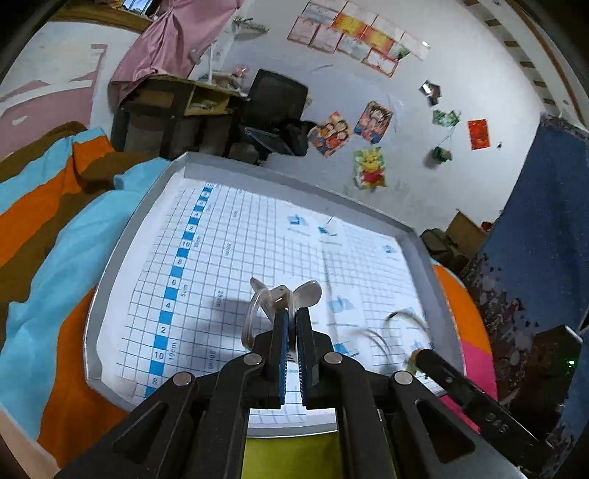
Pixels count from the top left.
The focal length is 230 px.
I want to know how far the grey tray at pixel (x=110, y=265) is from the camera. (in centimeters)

12.0 cm.

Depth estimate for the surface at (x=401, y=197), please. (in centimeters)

198.1 cm.

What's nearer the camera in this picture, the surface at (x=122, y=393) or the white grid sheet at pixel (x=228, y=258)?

The surface at (x=122, y=393).

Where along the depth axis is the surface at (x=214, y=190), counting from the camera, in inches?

9.5 in.

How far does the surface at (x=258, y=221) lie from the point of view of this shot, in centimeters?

23.6 cm.

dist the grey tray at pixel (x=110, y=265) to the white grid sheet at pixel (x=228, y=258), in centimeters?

10.1 cm.

